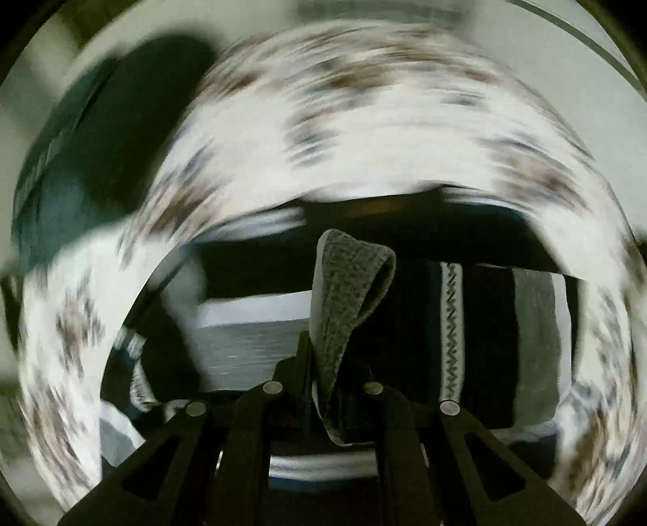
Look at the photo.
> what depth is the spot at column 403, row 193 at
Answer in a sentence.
The estimated depth of the spot at column 403, row 193 from the camera is 0.137 meters.
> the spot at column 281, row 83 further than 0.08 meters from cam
Yes.
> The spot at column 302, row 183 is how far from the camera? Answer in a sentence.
The spot at column 302, row 183 has a depth from the camera of 0.149 meters.
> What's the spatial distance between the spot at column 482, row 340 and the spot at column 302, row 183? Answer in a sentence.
The Euclidean distance from the spot at column 482, row 340 to the spot at column 302, row 183 measures 0.138 meters.
